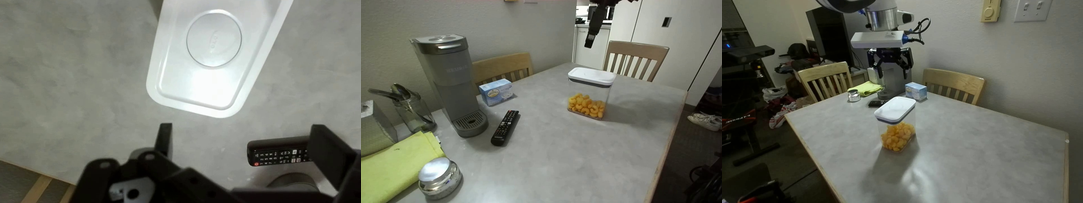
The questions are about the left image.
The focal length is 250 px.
(1) I need to know which of the point at (110, 38) and the round button located at (213, 37) is farther from the camera. Tell me briefly.
Solution: The point at (110, 38) is the more distant one.
(2) Estimate depth: the point at (288, 50). (Unit: centimeters) Tell me briefly.
Solution: Close to 39.7 cm.
(3) Please report the distance between the lens and the point at (47, 59). (Unit: centimeters) Tell me briefly.
Solution: That's 42.8 cm.
(4) hey which is further back, the point at (245, 47) or the point at (331, 56)
Tell me briefly.
Solution: It's the point at (331, 56).
(5) How far is the point at (89, 24) from where the picture was taken? (Unit: centimeters) Tell me briefly.
Solution: Its depth is about 39.4 cm.
(6) what is distance of the point at (25, 48) to the camera
(Unit: centimeters) Tell me briefly.
Solution: I'd estimate 42.0 cm.
